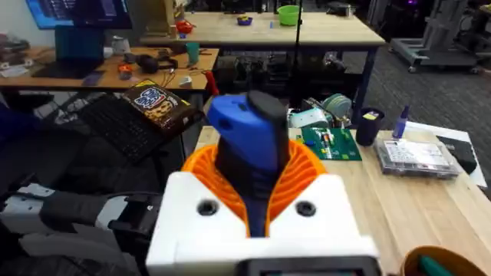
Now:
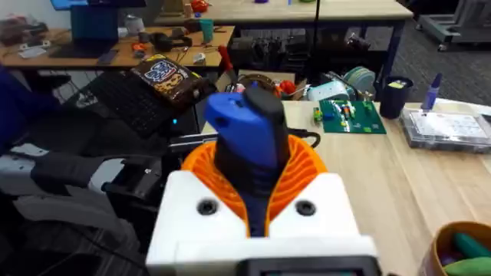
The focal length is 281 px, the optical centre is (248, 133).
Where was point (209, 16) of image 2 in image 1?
[194, 37]
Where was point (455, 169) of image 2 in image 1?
[422, 194]
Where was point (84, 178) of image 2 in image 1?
[90, 216]
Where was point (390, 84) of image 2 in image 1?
[364, 116]
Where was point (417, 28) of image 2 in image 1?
[389, 50]
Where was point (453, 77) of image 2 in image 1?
[422, 97]
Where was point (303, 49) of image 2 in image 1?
[284, 69]
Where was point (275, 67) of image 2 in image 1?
[257, 85]
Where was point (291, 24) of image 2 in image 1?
[273, 48]
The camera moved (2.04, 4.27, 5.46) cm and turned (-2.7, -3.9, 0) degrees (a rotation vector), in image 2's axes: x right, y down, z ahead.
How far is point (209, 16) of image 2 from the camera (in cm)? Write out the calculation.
Same point in image 1: (194, 37)
Lens distortion: small
With the camera's turn undone = (194, 37) rotated by (2.7, 3.9, 0) degrees = (213, 23)
Parallax in y = 23 - 16 = 7 px, too small to triangulate
Depth by eye: about 228.8 cm
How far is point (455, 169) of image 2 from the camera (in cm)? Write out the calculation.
Same point in image 1: (422, 194)
Lens distortion: small
With the camera's turn undone = (422, 194) rotated by (2.7, 3.9, 0) degrees = (448, 183)
Parallax in y = 183 - 169 = 14 px
Pixels from centre = 183 - 133 = 50 px
Depth = (focal length * move down - pixels from centre * move ahead) / parallax = (281 * 4.27 - 50 * 5.46) / 14 = (1199.87 - 273) / 14 = 926.87 / 14 = 66.2 cm
